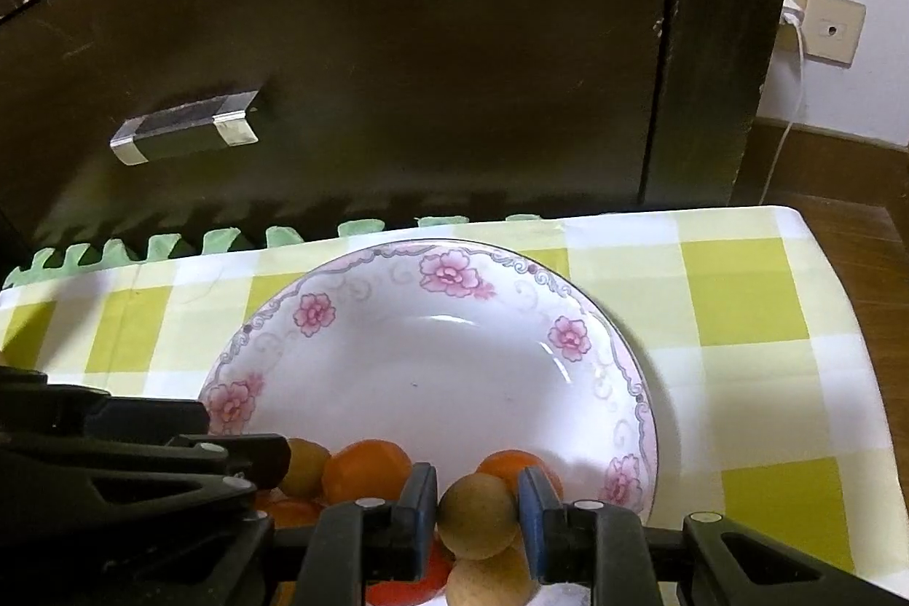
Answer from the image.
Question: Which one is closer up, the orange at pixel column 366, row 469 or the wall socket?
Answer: the orange

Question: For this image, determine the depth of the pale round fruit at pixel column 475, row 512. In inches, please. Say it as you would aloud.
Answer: five inches

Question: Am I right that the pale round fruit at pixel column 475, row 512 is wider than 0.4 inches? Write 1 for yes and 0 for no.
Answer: 1

